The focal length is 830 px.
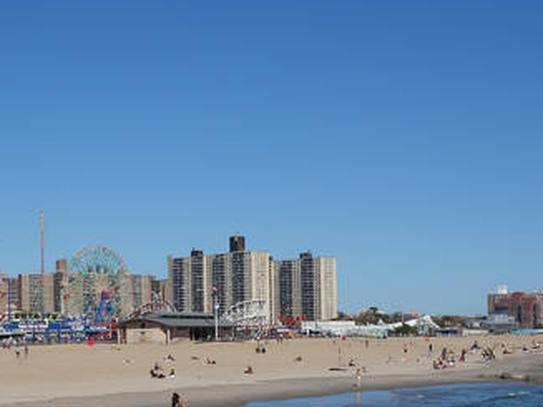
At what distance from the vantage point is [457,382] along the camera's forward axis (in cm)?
7282

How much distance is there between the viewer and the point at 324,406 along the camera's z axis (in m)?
49.2

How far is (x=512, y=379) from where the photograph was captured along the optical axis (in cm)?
7693

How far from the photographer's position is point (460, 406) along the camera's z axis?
51.5 meters

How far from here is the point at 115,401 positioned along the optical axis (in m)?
43.3

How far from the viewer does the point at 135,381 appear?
187ft

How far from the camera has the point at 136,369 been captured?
225ft

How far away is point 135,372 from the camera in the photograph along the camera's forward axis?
213 ft

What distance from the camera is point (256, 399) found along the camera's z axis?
51892 millimetres
